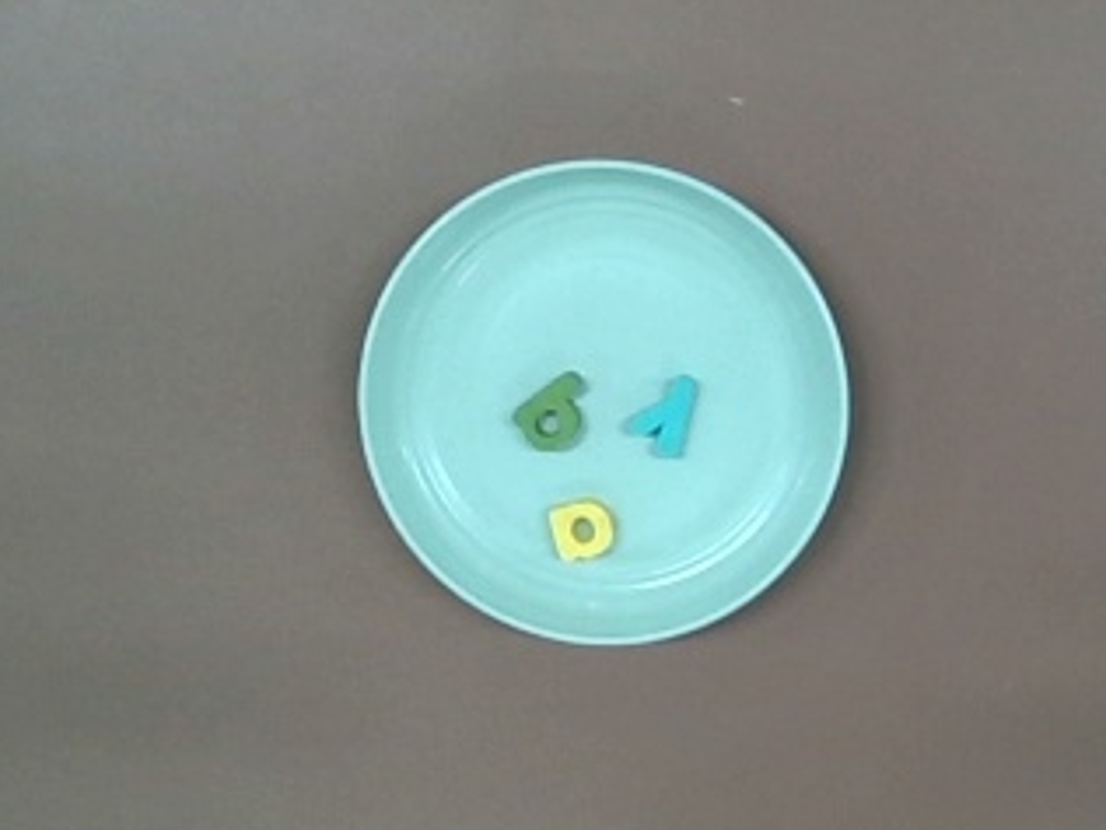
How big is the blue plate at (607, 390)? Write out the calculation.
Actual size ≈ 19.7 cm
Edge pixels: (362, 402), (845, 402)
Apparent size = 845 - 362 = 483 px
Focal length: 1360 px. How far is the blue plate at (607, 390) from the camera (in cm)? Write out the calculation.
Depth = focal length · actual size / apparent size = 1360 · 19.7 / 483 = 55.5 cm
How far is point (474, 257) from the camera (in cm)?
55.3
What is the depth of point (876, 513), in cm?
57.7
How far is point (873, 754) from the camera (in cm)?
59.6
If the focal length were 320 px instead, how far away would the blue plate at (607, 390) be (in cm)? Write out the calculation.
Depth = focal length · actual size / apparent size = 320 · 19.7 / 483 = 13.1 cm
